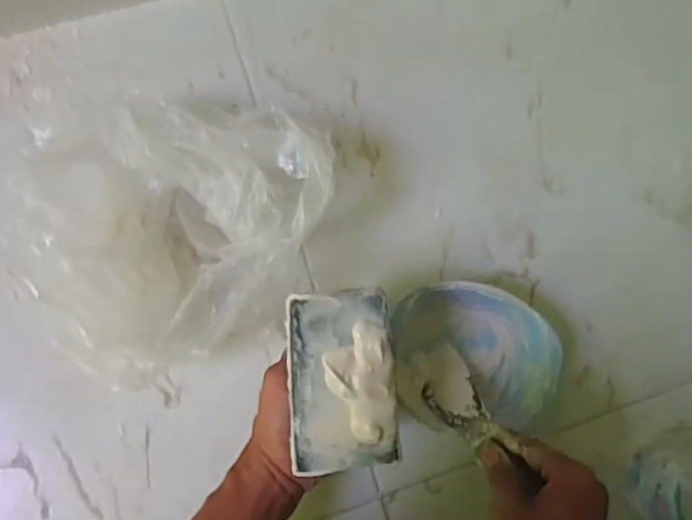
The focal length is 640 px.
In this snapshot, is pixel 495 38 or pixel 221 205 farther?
pixel 495 38

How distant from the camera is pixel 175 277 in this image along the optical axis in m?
0.52

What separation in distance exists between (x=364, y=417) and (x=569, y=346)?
0.24 metres

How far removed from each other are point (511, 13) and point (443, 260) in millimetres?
250

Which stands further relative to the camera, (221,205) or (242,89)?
(242,89)

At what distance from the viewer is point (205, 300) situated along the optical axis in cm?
49.5

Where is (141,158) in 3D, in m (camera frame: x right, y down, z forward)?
(-0.153, -0.076, 0.480)

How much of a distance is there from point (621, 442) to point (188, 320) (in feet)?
1.31

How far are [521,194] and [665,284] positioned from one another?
162 millimetres

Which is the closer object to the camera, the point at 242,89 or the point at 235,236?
the point at 235,236

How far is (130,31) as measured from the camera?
0.57 metres

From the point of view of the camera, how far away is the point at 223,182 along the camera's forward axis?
485 mm

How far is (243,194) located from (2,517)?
1.077ft

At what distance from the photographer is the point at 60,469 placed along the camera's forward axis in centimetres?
52.9

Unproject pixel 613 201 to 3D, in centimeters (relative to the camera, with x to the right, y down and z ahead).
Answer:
(25.4, -5.5, 60.1)

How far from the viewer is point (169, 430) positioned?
1.781 ft

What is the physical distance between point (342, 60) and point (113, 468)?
16.13 inches

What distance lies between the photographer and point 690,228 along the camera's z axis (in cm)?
60.6

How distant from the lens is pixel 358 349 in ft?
1.46

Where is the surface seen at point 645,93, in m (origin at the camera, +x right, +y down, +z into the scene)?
(0.291, -0.161, 0.614)

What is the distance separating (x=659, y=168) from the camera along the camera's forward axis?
60.5 cm
